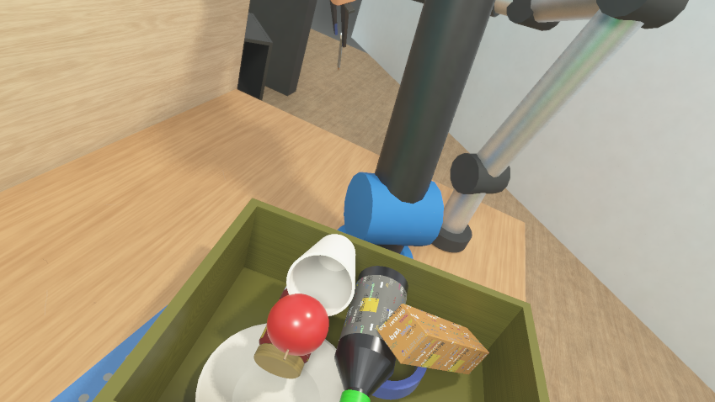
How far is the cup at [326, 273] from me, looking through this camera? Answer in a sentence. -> The cup at [326, 273] sits about 53.3 centimeters away.
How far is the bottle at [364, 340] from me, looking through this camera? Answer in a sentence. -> The bottle at [364, 340] sits about 43.5 centimeters away.
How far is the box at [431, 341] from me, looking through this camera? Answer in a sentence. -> The box at [431, 341] sits about 42.3 centimeters away.
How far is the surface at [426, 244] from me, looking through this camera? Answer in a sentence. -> The surface at [426, 244] sits about 63.4 centimeters away.
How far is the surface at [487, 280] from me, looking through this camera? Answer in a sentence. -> The surface at [487, 280] sits about 76.4 centimeters away.
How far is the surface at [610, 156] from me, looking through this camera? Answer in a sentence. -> The surface at [610, 156] sits about 242.1 centimeters away.
